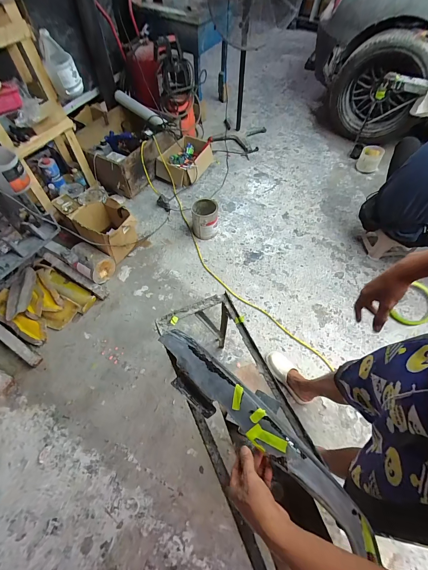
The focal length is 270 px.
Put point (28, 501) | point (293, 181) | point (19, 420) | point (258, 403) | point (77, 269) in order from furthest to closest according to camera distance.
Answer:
point (293, 181)
point (77, 269)
point (19, 420)
point (28, 501)
point (258, 403)

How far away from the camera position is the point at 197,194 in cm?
204.2

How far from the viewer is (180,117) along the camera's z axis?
2.17 meters

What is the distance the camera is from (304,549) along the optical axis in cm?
33.8

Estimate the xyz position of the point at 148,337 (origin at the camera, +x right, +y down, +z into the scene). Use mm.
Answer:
(-357, 283, 1463)

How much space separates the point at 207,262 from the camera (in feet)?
5.48

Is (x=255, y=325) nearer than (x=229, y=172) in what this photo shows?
Yes

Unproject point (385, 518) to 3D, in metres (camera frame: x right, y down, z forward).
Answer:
(0.342, 0.466, 0.539)

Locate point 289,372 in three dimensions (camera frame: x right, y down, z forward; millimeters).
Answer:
(345, 397, 1227)

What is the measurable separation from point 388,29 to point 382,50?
0.345 feet

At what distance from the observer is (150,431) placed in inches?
46.76

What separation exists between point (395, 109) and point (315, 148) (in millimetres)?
536

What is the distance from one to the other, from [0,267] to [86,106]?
1.67 m

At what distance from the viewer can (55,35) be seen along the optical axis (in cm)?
194.2

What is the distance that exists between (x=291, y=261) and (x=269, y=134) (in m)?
1.31

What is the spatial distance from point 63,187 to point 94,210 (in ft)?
1.42

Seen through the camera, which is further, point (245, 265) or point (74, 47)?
point (74, 47)

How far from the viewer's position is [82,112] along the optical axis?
7.180ft

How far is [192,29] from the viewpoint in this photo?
2050mm

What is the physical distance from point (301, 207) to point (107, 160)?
135.8 cm

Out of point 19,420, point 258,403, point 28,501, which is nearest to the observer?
point 258,403

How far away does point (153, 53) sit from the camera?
2023mm

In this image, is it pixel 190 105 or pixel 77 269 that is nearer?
pixel 77 269
